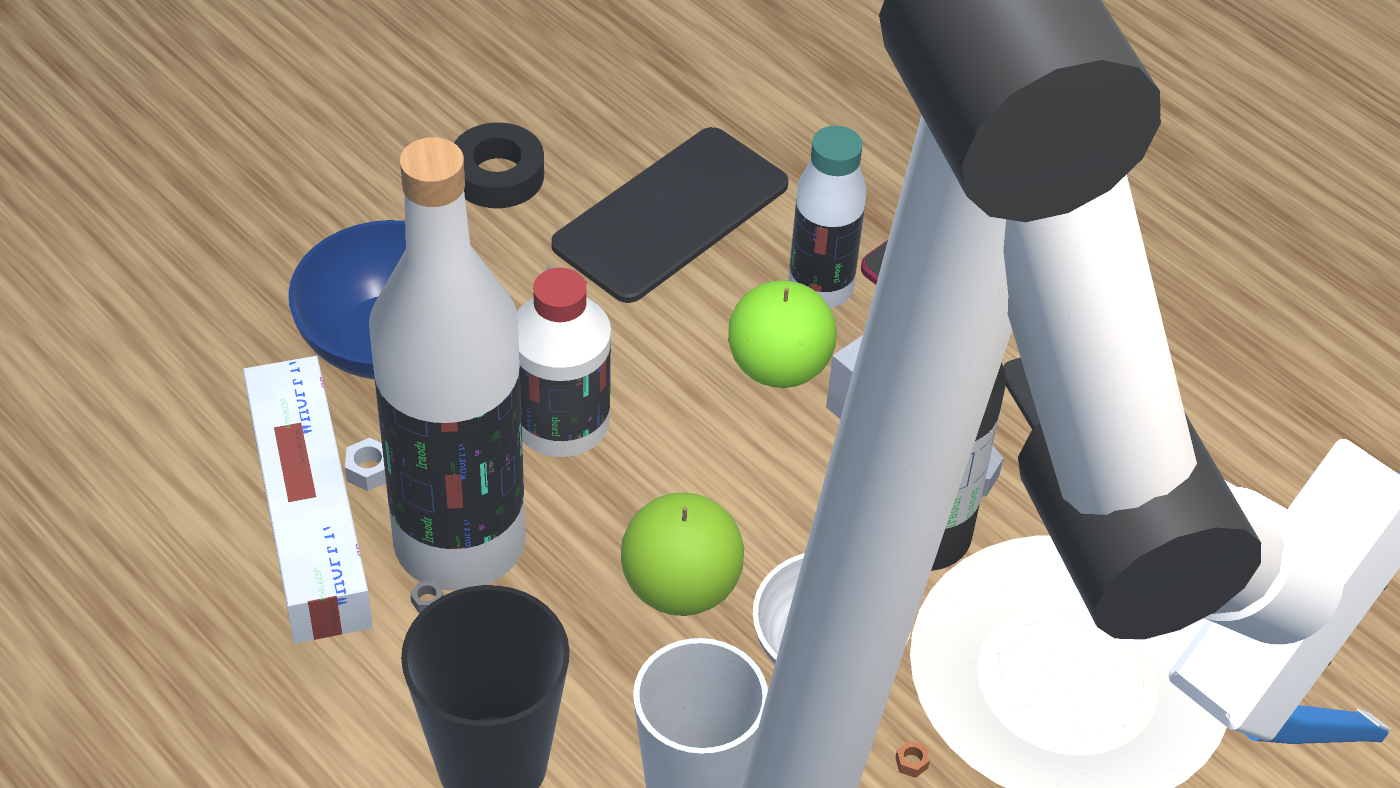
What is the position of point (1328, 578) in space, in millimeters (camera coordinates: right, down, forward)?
(212, 62, 763)

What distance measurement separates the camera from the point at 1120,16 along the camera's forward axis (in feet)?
5.319

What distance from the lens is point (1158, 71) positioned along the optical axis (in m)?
1.585

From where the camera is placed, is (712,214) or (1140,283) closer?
(1140,283)

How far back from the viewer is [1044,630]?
1.273 meters

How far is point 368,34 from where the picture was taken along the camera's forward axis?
157.8 cm

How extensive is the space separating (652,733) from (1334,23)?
83.2 centimetres

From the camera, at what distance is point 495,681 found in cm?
120.2

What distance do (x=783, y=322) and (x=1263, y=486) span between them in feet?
0.993

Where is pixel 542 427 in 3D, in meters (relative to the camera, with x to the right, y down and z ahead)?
(-0.092, 0.020, 1.326)

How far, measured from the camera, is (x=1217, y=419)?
138.2 cm

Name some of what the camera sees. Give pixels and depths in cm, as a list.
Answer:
- bottle [563, 366]: 128.2 cm

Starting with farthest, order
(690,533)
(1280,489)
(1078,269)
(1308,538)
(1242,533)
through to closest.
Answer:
(1280,489), (690,533), (1308,538), (1242,533), (1078,269)

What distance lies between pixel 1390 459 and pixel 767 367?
1.250ft

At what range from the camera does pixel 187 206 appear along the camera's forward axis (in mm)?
1465

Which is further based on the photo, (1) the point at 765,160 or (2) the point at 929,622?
(1) the point at 765,160

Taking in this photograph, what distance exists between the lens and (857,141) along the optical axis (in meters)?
1.349

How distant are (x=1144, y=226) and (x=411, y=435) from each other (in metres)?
0.554
